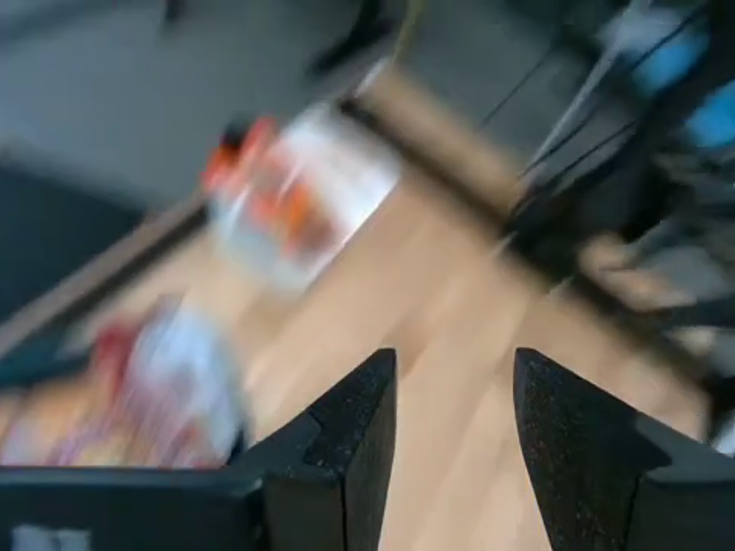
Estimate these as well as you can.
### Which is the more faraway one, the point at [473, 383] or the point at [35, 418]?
The point at [473, 383]

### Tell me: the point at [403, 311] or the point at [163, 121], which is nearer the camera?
The point at [403, 311]

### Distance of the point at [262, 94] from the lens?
1830mm

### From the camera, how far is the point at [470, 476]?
508mm

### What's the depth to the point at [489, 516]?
493mm

